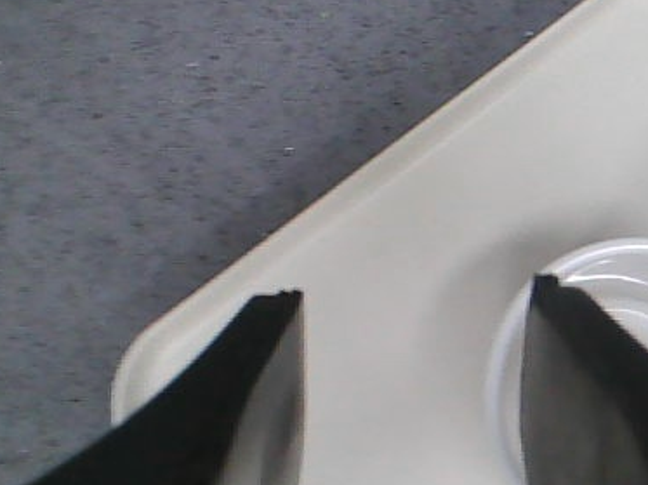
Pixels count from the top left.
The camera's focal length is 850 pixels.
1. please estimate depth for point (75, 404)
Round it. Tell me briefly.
I'd say 14 inches.
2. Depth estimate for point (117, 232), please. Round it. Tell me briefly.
That's 14 inches.
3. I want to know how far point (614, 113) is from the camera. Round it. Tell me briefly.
It's about 13 inches away.
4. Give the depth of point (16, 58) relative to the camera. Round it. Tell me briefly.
Somewhere near 15 inches.
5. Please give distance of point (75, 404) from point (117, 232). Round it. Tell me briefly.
They're about 3 inches apart.
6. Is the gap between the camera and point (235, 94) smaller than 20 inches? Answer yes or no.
Yes.
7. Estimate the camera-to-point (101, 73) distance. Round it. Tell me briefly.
I'd estimate 15 inches.
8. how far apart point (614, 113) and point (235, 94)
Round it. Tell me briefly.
I'd say 6 inches.
